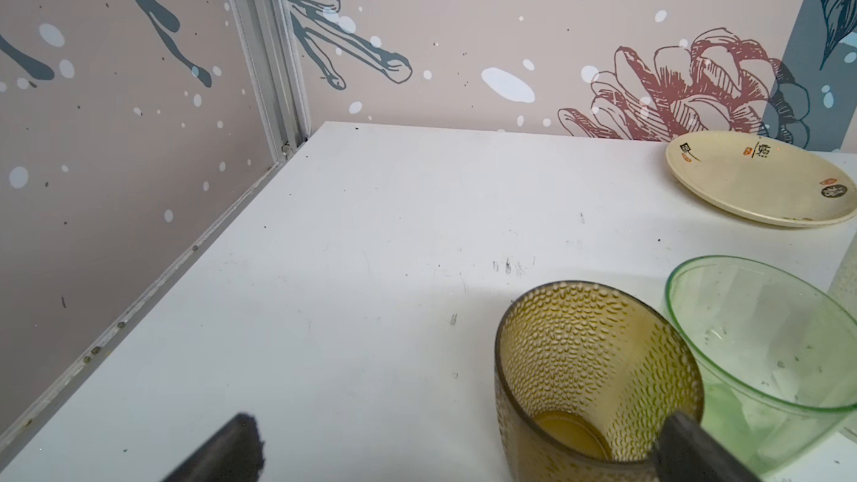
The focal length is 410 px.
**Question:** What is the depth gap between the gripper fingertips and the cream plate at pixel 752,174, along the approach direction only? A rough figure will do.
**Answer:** ~301 mm

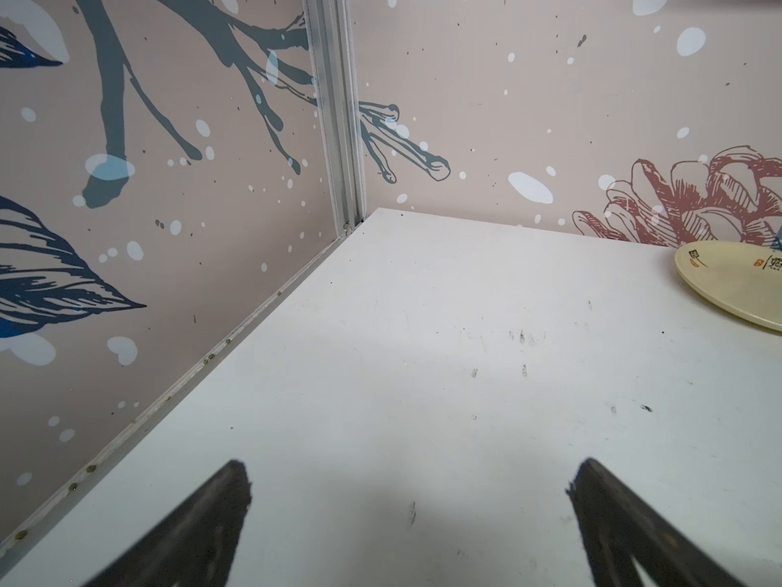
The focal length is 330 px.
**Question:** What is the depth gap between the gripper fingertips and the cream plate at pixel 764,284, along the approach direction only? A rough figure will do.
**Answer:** ~242 mm

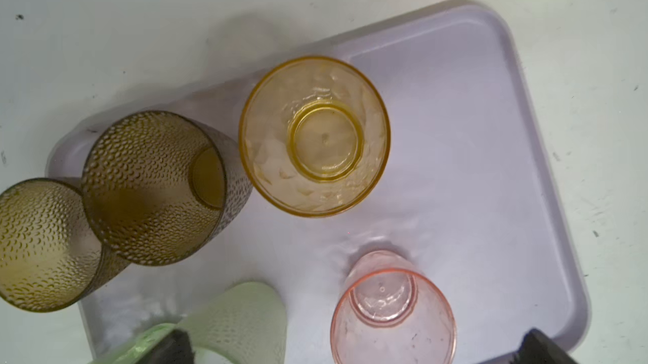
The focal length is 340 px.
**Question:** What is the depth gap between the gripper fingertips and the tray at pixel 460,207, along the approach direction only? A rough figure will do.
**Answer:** ~166 mm

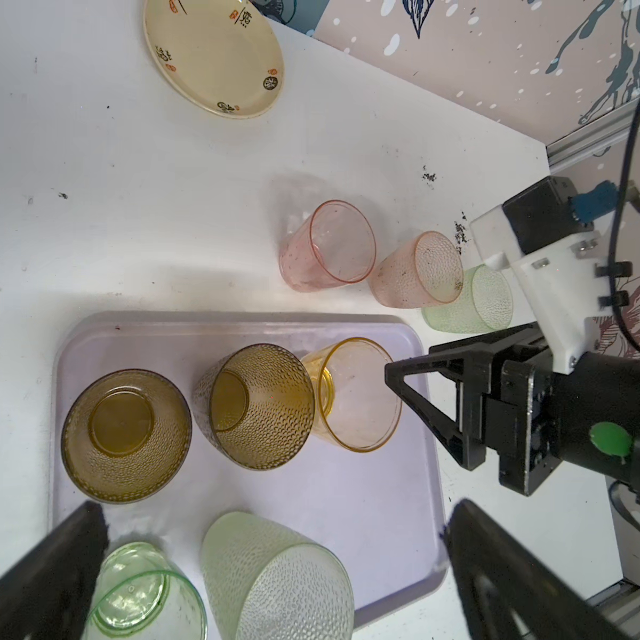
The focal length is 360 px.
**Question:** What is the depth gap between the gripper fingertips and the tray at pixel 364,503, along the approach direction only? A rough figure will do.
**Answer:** ~187 mm

